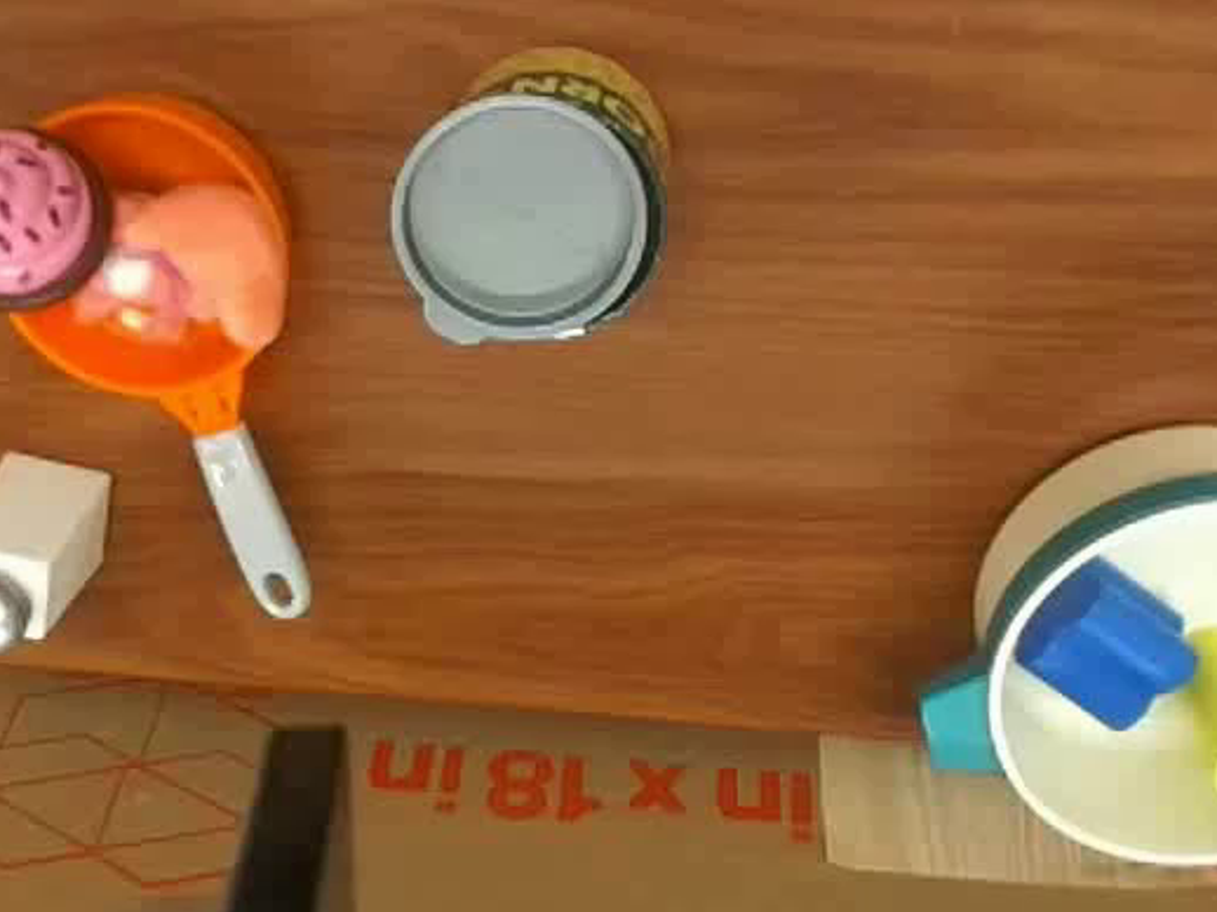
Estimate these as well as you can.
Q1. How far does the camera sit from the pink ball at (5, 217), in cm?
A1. 44.4 cm

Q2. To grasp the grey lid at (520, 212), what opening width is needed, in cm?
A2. 6.6 cm

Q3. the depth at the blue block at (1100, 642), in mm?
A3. 505 mm

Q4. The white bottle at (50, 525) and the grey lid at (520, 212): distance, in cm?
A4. 18.5 cm

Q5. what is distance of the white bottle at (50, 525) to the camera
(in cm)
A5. 53.1 cm

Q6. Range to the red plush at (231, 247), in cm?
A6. 47.1 cm

